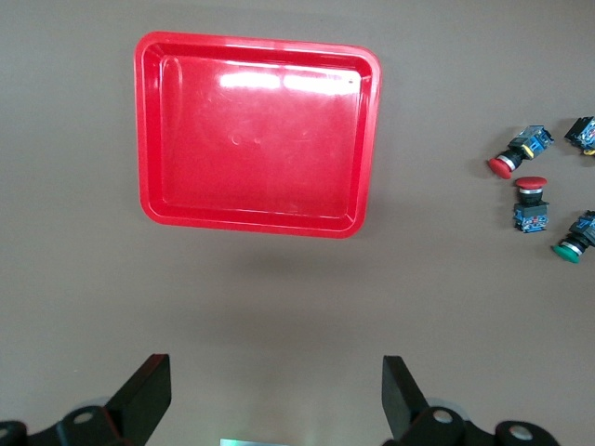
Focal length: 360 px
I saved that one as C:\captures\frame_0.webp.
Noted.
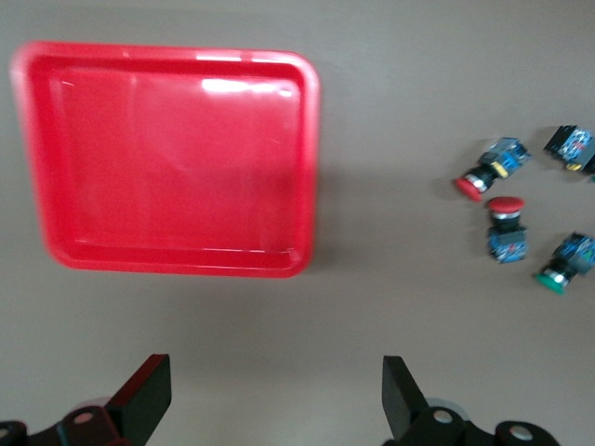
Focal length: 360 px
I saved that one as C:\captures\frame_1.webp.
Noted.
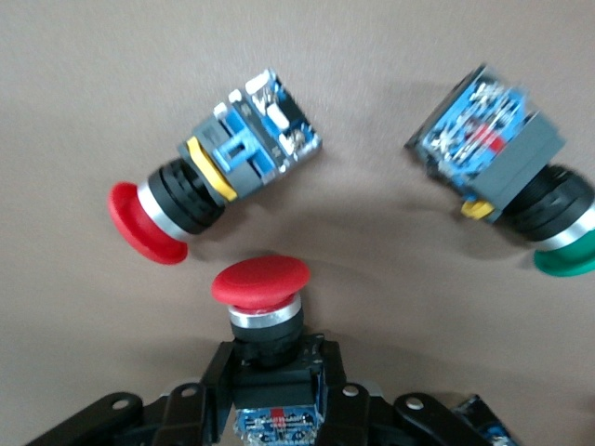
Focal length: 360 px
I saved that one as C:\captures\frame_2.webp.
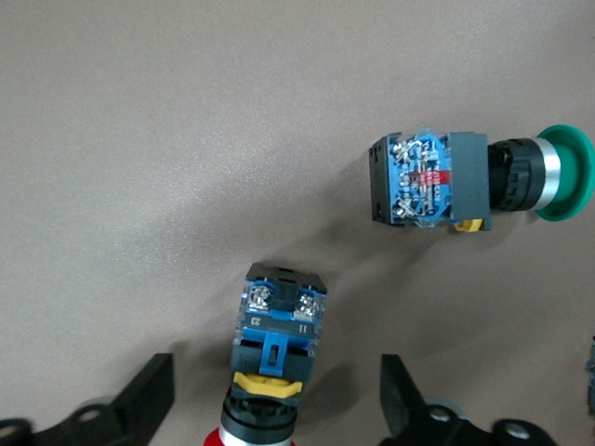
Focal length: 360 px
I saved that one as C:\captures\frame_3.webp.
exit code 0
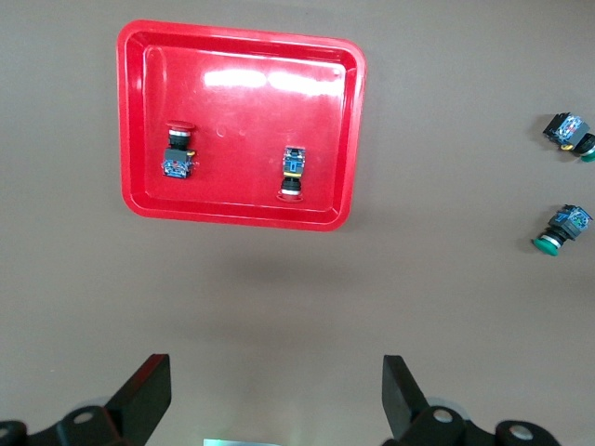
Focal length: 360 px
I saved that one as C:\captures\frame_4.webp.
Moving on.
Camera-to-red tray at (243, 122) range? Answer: 522 mm
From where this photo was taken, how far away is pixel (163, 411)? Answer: 144 mm
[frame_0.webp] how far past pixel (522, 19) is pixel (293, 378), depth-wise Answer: 156 mm
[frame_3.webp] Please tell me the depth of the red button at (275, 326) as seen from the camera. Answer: 125 mm
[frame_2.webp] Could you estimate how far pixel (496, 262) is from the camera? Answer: 159 mm
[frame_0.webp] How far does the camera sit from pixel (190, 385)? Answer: 646 mm
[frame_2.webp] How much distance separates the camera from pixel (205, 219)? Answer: 136 mm
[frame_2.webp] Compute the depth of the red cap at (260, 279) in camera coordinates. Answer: 139 mm
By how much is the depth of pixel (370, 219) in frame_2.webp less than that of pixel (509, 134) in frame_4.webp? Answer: 374 mm
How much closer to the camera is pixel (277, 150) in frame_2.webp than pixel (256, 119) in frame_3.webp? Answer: 34 mm
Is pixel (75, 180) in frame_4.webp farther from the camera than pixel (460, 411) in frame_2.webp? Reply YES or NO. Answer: YES
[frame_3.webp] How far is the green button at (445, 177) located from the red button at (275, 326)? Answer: 83 mm
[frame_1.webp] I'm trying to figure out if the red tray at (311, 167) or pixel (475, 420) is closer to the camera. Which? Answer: the red tray at (311, 167)
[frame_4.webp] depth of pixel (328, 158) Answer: 537 mm
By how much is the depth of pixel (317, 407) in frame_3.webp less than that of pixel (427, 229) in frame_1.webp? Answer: 304 mm
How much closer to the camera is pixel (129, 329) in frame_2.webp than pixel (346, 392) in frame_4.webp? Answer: 467 mm
